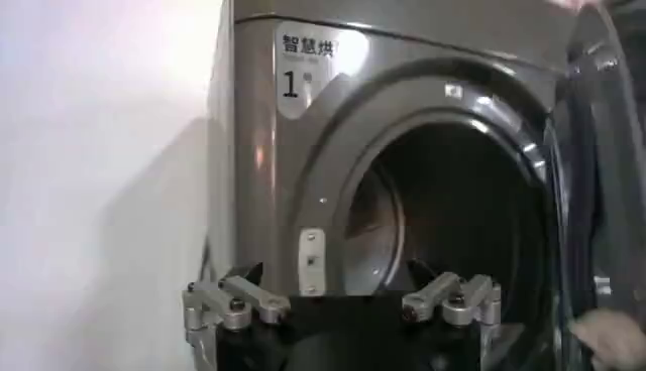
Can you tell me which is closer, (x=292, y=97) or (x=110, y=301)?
(x=292, y=97)

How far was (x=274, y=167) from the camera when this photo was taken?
1.282 ft

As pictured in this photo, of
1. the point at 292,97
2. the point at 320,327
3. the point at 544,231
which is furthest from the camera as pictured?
the point at 544,231

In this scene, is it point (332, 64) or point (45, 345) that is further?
point (45, 345)

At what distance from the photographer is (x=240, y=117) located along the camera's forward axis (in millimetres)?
395

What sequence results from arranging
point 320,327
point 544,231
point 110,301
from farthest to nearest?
point 110,301 > point 544,231 > point 320,327

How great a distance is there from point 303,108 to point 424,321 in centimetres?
31.0

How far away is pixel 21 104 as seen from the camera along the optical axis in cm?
79.0

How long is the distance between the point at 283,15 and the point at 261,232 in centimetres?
25.9

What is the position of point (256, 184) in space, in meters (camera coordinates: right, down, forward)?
(-0.078, -0.006, 0.388)

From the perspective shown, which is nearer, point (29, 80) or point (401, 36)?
point (401, 36)

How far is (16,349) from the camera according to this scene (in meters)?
0.739

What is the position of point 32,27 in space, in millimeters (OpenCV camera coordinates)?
(-714, -398, 814)

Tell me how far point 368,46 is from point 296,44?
99mm

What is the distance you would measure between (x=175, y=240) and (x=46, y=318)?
31.8 cm

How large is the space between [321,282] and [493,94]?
1.345 ft

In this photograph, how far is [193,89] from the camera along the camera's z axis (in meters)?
0.983

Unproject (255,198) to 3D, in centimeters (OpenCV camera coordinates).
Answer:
(-7.9, 1.0, 38.7)

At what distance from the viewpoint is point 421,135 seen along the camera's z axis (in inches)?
20.17

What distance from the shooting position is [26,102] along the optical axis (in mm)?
795

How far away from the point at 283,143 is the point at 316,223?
0.108 m

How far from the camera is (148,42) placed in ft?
3.063

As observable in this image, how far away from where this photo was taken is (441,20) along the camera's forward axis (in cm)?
48.3
